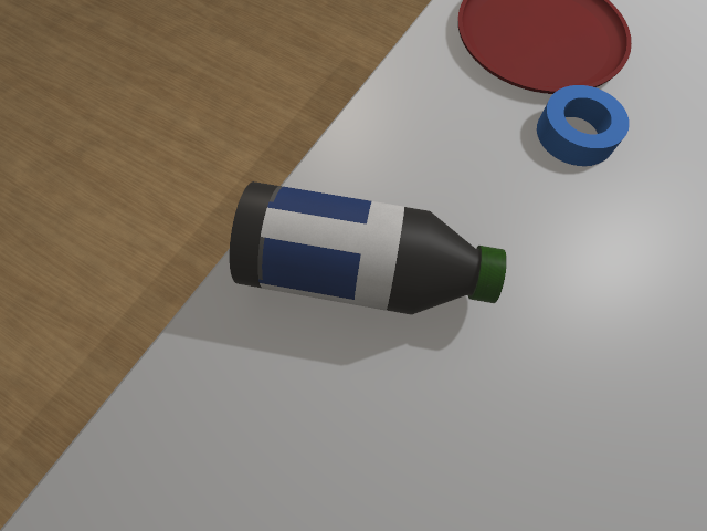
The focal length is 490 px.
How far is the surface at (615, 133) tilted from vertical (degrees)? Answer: 89
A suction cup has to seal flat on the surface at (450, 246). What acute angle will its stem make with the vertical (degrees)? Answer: 30
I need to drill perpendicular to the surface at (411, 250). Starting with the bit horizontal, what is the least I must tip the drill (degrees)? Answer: 74
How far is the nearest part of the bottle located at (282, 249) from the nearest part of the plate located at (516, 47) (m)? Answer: 0.147
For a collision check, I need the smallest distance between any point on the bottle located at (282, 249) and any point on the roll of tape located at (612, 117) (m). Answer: 0.106
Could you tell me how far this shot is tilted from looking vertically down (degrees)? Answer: 25
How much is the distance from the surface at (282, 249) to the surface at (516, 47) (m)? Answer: 0.266
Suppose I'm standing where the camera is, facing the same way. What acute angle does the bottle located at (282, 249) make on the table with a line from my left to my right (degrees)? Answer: 10
